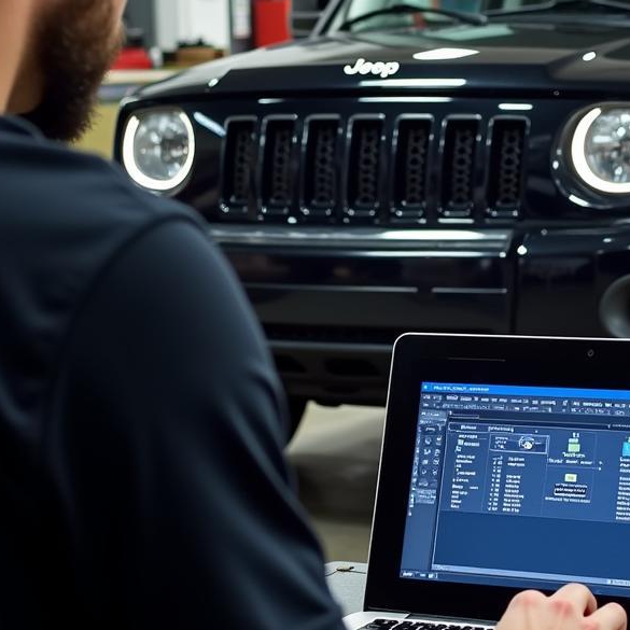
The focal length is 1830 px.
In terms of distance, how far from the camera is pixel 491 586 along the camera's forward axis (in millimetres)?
1629

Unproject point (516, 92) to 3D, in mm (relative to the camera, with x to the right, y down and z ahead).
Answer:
(426, -471, 3862)

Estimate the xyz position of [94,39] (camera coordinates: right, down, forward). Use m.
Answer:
(-0.15, -0.18, 1.21)

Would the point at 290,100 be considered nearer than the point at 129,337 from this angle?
No

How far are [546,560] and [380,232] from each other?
2.38m

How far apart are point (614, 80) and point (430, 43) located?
679 millimetres

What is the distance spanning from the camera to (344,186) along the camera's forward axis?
13.2 feet

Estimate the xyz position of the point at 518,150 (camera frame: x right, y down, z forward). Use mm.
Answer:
(430, -348, 3862)

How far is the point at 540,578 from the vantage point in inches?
63.5

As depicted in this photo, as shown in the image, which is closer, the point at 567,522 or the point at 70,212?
the point at 70,212

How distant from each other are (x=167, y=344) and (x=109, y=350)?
0.03 m

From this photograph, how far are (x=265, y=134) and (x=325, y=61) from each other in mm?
228

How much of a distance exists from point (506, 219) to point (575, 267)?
213mm

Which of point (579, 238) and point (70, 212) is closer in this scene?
point (70, 212)

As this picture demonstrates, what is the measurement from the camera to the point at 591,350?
66.5 inches

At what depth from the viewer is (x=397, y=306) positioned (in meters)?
3.86

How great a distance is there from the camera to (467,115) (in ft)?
12.8

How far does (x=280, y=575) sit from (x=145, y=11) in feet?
38.2

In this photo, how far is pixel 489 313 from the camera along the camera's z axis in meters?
3.78

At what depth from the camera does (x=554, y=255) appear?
3739 mm

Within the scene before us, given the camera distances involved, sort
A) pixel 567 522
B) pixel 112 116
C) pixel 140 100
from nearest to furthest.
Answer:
pixel 567 522
pixel 140 100
pixel 112 116

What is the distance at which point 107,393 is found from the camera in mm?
916

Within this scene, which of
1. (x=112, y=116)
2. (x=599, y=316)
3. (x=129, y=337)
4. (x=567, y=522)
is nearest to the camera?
(x=129, y=337)
